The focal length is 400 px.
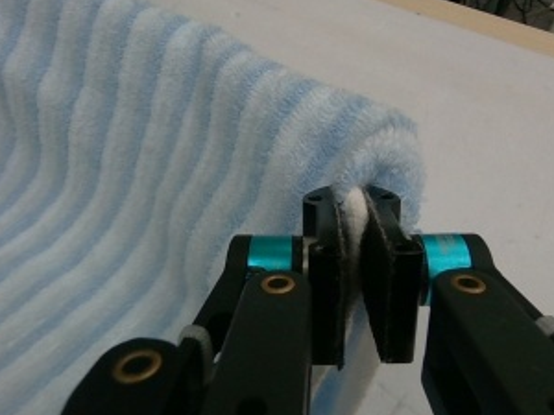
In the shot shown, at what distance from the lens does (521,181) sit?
7.86 inches

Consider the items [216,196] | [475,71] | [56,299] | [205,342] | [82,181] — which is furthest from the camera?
[475,71]

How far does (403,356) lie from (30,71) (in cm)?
19.9

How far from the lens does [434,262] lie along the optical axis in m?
0.078

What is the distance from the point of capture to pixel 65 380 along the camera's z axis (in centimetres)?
14.7

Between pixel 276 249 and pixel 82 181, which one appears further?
pixel 82 181

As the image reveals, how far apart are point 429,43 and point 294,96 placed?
227 millimetres

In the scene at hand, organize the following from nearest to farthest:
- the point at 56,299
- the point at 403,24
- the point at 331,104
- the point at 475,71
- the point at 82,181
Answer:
the point at 331,104 → the point at 56,299 → the point at 82,181 → the point at 475,71 → the point at 403,24

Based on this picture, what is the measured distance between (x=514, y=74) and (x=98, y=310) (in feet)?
0.920

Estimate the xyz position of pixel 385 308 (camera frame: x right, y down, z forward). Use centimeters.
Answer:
(2.1, 2.0, 7.7)

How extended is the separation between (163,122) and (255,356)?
0.130 metres

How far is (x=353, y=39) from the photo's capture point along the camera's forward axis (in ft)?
0.977

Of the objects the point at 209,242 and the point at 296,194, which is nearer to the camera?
the point at 296,194

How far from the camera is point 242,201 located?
0.129m

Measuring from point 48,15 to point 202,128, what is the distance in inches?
4.06

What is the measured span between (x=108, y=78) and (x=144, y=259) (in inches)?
3.12

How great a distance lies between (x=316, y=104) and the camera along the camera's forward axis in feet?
0.348

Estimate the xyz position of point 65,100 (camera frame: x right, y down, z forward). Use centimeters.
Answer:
(-9.5, -4.8, 18.6)

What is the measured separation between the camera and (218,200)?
13.9 centimetres

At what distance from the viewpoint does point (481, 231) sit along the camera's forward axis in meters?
0.183

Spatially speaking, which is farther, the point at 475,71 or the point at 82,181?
the point at 475,71

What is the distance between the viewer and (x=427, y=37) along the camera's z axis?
29.3 centimetres

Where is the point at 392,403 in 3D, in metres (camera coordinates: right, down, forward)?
(0.042, 0.071, 0.142)
